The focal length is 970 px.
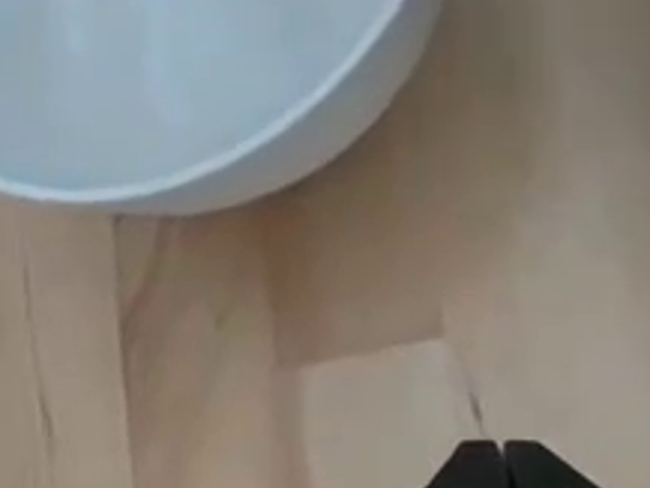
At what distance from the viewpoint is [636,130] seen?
24.7 centimetres

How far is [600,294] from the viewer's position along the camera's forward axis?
0.779ft

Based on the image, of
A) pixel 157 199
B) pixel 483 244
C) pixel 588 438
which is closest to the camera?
pixel 157 199

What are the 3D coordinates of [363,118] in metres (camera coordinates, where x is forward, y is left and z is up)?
(0.218, -0.009, 0.028)

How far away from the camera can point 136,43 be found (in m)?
0.278

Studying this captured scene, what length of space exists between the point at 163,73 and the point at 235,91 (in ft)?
0.071

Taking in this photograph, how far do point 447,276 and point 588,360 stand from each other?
0.141ft

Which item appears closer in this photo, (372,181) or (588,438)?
(588,438)

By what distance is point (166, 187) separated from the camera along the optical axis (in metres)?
0.201

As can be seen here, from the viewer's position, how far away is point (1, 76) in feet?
0.840

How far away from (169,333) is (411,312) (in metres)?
0.070

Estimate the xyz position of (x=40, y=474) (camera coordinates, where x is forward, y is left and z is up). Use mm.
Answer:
(276, 79, -65)

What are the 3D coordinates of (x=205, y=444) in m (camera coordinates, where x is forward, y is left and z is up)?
(0.262, 0.032, -0.054)

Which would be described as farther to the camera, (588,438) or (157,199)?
(588,438)

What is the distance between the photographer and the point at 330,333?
0.259 m

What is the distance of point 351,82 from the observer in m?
0.197

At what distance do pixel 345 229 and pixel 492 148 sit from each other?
0.148 feet

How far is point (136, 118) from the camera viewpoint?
0.885ft

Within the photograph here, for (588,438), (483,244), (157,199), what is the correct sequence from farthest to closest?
(483,244)
(588,438)
(157,199)

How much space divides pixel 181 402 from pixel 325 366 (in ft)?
0.138

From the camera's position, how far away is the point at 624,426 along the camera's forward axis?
226 mm

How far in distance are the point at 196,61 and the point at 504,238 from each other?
9.8 cm

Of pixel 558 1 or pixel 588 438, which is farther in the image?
pixel 558 1
